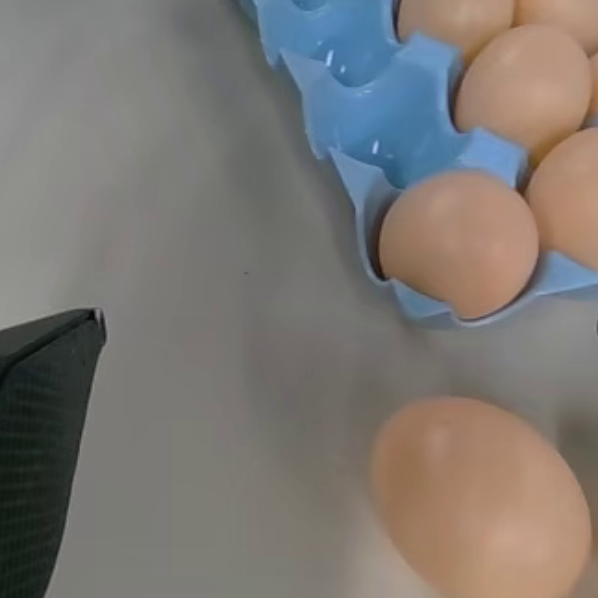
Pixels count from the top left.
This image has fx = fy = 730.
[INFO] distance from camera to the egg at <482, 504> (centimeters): 14
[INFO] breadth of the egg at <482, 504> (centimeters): 5
